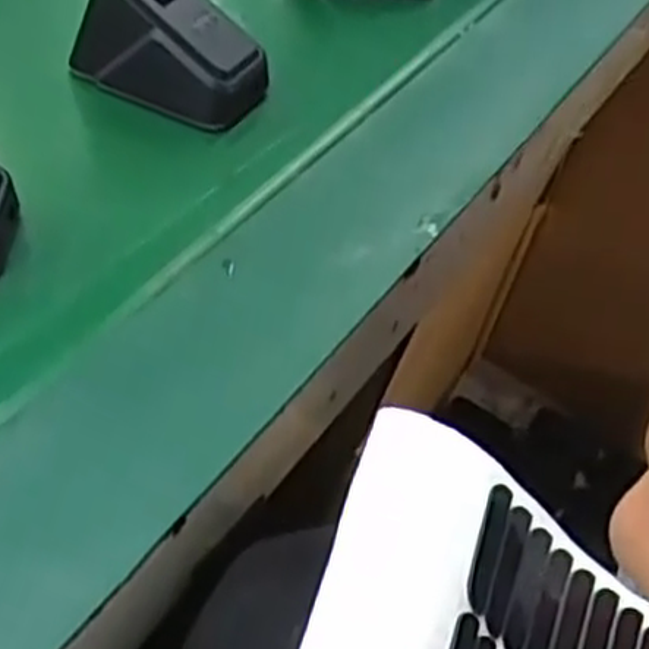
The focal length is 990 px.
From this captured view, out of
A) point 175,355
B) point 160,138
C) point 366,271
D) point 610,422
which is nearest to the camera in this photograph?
point 175,355

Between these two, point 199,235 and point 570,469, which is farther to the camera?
point 570,469

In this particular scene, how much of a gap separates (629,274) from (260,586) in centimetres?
67.3

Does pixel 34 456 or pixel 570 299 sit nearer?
pixel 34 456

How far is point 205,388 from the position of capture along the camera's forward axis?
0.905 feet

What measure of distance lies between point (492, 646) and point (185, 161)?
19.1 cm

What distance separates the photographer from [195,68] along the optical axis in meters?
0.35

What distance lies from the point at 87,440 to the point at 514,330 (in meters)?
0.72

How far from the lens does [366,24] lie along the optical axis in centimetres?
45.2

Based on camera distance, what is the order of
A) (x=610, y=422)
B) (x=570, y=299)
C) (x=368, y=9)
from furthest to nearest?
(x=610, y=422)
(x=570, y=299)
(x=368, y=9)

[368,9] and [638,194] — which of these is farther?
[638,194]

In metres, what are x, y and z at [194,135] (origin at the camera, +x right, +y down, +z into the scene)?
(-0.047, -0.068, 0.357)

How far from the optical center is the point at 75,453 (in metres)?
0.25

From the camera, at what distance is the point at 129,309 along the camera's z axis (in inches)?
11.48

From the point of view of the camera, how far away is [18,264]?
0.30 m

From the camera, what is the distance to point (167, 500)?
24.9 centimetres

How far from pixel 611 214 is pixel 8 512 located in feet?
2.22

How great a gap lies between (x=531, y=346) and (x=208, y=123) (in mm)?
646

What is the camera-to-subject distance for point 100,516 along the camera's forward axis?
0.797 feet

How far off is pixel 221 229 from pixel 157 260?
0.081 feet

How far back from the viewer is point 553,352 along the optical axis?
0.95 m

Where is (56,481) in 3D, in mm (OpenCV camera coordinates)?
(-68, 40, 246)

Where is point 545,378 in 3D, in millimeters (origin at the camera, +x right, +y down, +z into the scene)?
(216, 54, 996)
